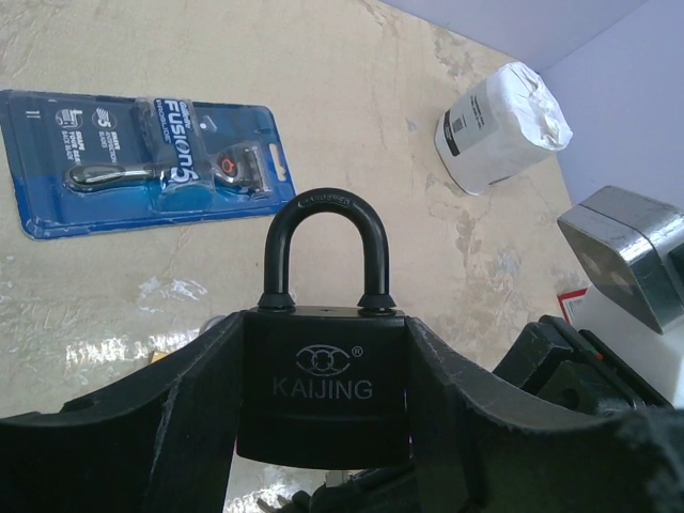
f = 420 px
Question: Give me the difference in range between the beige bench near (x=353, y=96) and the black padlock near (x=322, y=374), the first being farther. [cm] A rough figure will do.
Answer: 33 cm

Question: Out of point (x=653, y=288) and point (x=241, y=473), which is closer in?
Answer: point (x=653, y=288)

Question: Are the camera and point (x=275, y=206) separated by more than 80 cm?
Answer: no

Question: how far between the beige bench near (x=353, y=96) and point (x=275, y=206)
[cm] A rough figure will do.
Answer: 18 cm

